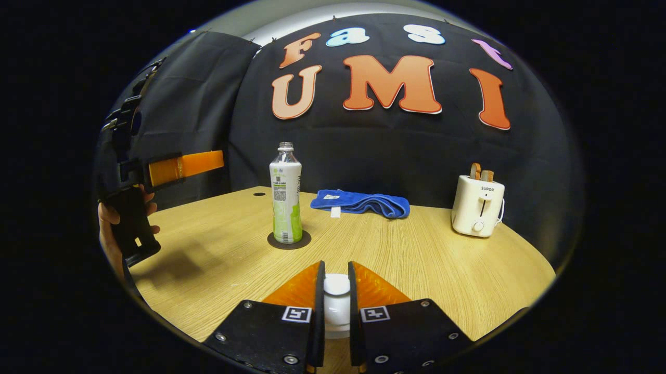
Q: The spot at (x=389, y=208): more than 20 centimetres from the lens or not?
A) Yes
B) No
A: A) Yes
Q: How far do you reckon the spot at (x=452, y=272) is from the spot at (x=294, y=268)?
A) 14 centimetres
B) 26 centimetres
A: B) 26 centimetres
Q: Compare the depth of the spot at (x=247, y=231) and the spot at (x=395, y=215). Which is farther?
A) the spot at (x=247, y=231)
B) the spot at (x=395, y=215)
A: B) the spot at (x=395, y=215)
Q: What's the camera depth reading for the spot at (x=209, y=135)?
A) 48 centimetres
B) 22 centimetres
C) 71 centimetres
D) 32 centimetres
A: C) 71 centimetres
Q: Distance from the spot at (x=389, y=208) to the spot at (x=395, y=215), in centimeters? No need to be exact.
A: 3 centimetres
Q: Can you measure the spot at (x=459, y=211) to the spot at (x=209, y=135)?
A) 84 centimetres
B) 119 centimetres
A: B) 119 centimetres
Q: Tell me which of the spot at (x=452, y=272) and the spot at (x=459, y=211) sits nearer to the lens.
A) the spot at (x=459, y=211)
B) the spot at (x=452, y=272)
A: B) the spot at (x=452, y=272)
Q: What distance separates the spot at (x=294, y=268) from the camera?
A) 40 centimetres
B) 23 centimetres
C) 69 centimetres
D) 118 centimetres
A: B) 23 centimetres
